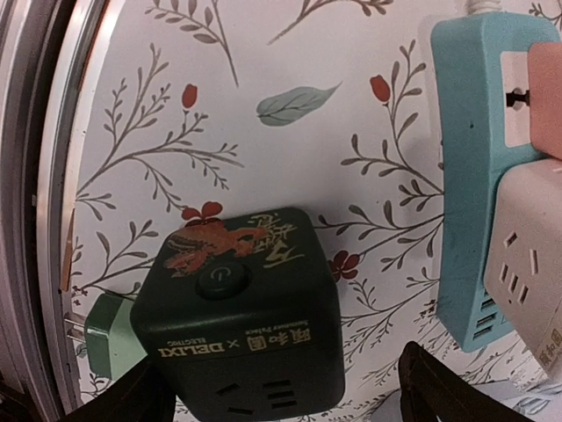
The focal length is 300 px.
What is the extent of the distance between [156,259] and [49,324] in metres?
0.149

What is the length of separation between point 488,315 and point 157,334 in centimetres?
14.2

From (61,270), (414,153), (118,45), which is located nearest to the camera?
(118,45)

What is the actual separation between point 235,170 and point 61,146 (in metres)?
0.090

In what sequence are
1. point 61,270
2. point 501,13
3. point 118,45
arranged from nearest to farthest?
point 501,13, point 118,45, point 61,270

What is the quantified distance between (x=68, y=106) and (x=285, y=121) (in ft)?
0.334

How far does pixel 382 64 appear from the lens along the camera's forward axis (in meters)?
0.099

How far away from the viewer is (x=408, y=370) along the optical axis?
0.084 metres

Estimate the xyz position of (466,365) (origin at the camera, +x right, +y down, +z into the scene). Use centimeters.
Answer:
(14.6, 12.3, 18.4)

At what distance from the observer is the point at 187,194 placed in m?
0.112

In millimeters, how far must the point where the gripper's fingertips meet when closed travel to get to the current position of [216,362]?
33

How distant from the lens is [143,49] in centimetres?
8.9

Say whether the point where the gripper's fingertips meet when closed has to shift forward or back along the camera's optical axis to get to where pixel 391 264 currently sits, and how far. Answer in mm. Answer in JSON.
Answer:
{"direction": "forward", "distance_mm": 41}

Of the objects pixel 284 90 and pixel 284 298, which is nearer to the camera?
pixel 284 298

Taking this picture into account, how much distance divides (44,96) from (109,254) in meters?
0.083

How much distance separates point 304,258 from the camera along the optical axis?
77mm

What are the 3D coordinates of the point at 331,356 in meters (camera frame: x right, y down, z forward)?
(0.013, 0.038, 0.071)

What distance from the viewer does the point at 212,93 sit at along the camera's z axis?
0.323 feet

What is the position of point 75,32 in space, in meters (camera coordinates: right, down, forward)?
(-0.092, -0.078, 0.094)

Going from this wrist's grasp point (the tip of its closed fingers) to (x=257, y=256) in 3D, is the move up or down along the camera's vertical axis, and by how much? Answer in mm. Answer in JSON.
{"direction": "up", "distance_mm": 39}

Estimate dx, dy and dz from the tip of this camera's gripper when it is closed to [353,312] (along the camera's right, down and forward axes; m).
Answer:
(0.035, 0.000, 0.050)

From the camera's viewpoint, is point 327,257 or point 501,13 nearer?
point 501,13

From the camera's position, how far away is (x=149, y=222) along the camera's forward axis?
0.115 meters

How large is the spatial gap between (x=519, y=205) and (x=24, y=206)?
0.216m

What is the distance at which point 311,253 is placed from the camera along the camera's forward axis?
0.260 ft

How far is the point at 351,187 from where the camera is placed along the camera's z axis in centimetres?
11.7

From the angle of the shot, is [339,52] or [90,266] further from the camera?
[90,266]
